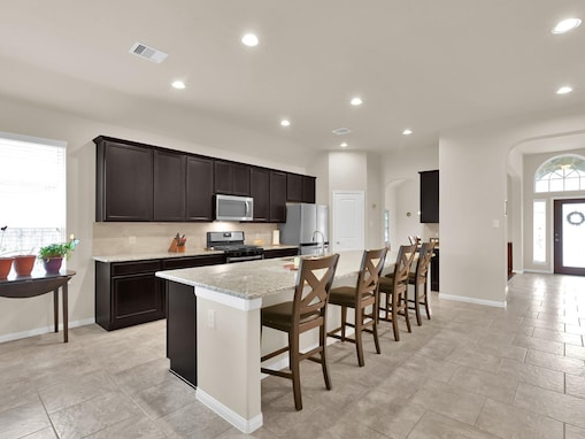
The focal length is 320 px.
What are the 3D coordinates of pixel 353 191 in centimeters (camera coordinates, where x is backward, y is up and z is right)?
(-691, 61, 134)

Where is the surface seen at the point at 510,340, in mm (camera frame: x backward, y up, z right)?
(-3355, -1323, 2386)

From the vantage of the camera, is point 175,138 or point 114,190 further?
point 175,138

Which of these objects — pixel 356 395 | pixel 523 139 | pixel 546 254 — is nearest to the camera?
pixel 356 395

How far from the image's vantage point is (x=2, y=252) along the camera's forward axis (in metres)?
3.69

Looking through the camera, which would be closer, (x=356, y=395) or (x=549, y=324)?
(x=356, y=395)

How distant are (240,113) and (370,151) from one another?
350 centimetres

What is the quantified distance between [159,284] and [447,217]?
4651 mm

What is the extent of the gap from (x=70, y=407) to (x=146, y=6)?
2960 millimetres

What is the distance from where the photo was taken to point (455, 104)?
14.1ft

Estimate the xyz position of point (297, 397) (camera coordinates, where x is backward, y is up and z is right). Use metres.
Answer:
(-2.17, -1.22, 0.04)

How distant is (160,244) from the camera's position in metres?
4.84

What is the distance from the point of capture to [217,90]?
3.93 m

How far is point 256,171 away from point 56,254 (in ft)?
10.7

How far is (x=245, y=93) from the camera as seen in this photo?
4.02 metres

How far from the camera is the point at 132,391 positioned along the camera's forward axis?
97.6 inches

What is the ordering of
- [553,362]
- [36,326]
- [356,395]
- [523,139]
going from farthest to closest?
[523,139]
[36,326]
[553,362]
[356,395]

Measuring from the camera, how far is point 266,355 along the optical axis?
2.57 meters

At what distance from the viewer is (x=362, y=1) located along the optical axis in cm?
234

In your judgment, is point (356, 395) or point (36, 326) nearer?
point (356, 395)

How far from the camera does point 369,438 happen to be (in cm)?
187

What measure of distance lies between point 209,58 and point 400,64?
192 cm

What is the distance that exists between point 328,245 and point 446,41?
4610mm
